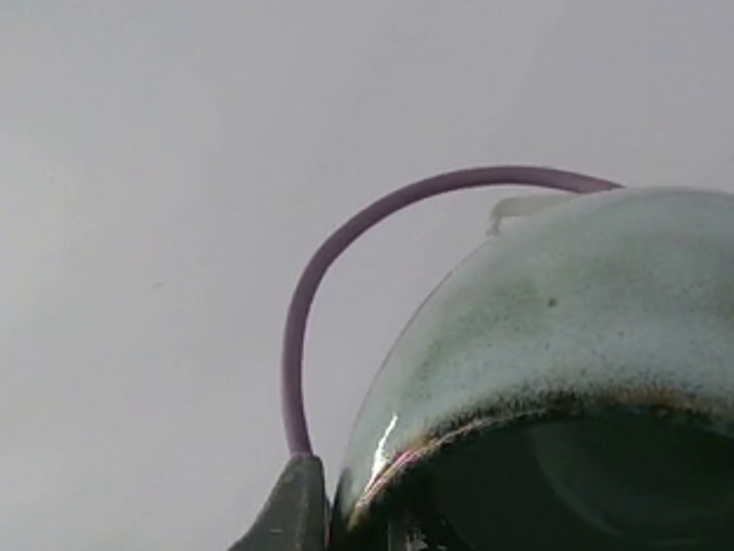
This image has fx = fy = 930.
Query: Camera distance of the spot at x=217, y=330?
Result: The spot at x=217, y=330 sits about 801 mm away.
Query: Taking depth into account, what's the distance between the spot at x=257, y=448 and the spot at x=147, y=17?
Result: ~384 mm
Query: Give me the range from the camera to the spot at x=205, y=189.
Result: I'd say 808 mm.
Query: Tell me the distance from the viewpoint to the spot at x=147, y=17.
Result: Its depth is about 818 mm.
Query: between the spot at x=629, y=498 and the spot at x=666, y=107 which is further from camera
Result: The spot at x=666, y=107, I'd say.
Query: What's the depth to the spot at x=695, y=41?
Result: Around 795 mm.
Query: Kindly provide the distance between the spot at x=695, y=41 and the spot at x=666, y=107.
Result: Just about 61 mm.
Query: For this image, determine the depth of the spot at x=257, y=448.
Result: The camera is 794 mm from the spot at x=257, y=448.
